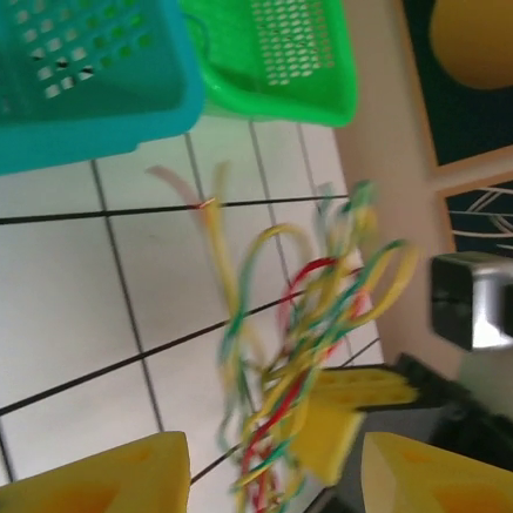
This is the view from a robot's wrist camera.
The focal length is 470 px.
<question>Suppose the tile at (42, 288) were carried across to the other side of the gripper. Would the gripper then be to the right of it, as the camera sees it?</question>
<answer>no</answer>
<question>Which side of the tile at (42, 288) is its far side from the gripper, right or left, as the camera sees it?</question>
<answer>left</answer>
<question>Rotating the image by a half turn, which half holds the teal basket at (11, 85), right or left?</question>
<answer>right</answer>
